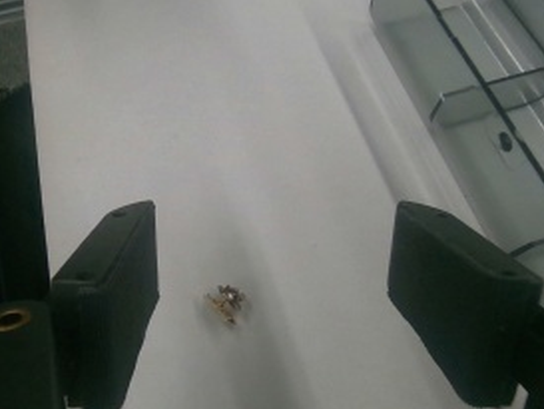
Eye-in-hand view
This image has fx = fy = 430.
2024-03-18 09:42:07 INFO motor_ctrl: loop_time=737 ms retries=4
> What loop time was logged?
737 ms
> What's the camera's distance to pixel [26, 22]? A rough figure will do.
20 centimeters
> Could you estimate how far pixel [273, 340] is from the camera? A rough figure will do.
15 centimeters
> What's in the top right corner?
a clear plastic container with dividers
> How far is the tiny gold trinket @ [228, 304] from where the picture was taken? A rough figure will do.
15 centimeters
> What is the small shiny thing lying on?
a white surface
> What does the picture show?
Two black gripper fingers are over a white surface with a small gold-coloured metallic object between them and a clear plastic container at the upper right.
